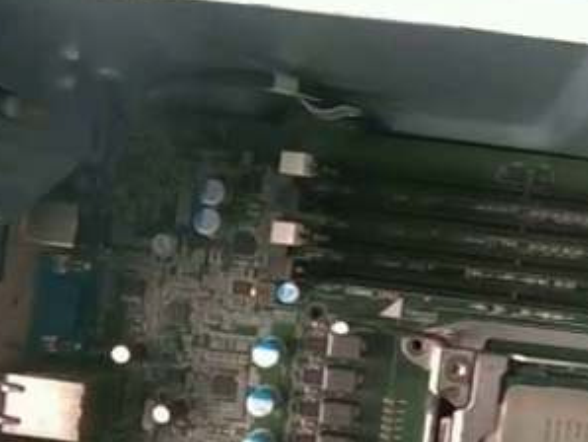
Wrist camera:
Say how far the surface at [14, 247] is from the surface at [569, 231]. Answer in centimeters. Approximately 16.2 cm.
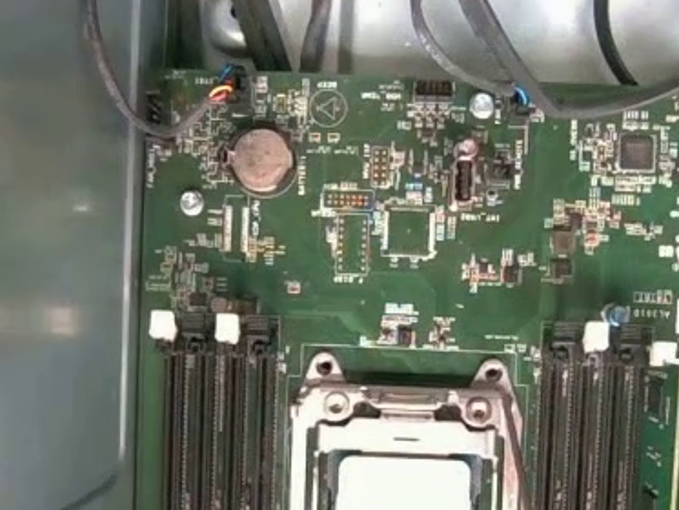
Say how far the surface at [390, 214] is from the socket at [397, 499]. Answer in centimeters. Approximately 9.5 cm.
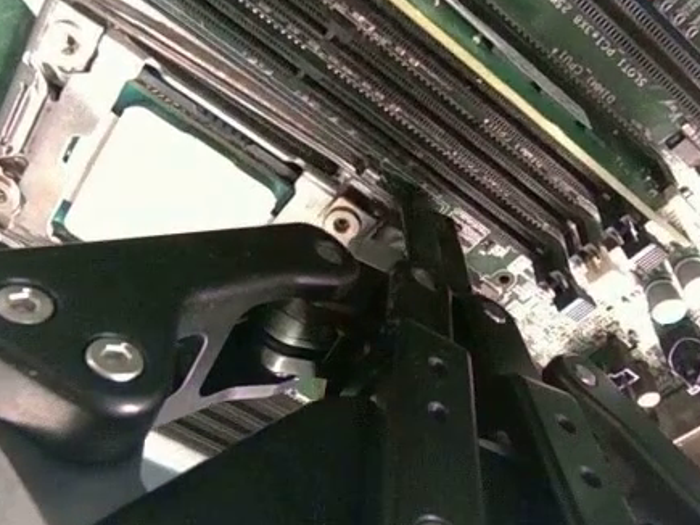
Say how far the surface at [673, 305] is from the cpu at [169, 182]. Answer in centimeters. Approximately 12.6 cm.
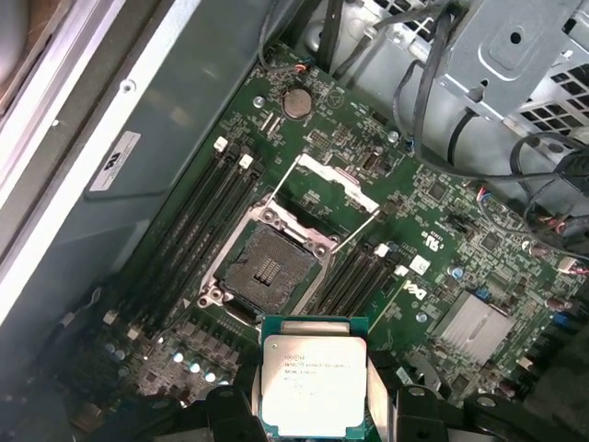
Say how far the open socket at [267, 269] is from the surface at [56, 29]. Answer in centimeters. Approximately 24.1 cm.
